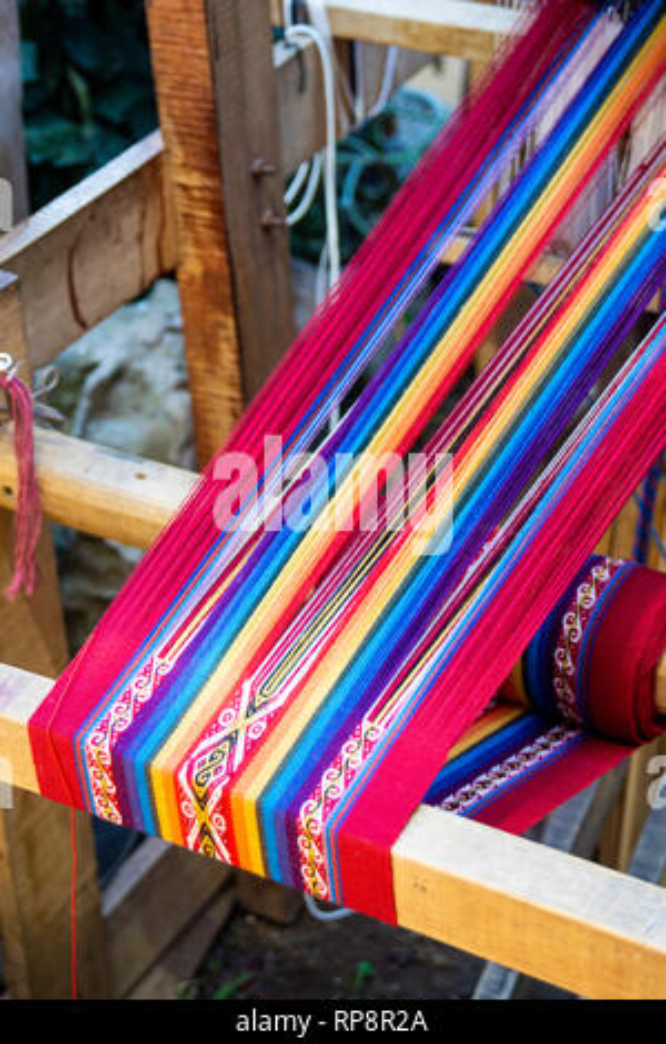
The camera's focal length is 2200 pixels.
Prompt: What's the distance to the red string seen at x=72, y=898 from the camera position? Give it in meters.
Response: Around 1.48 m.

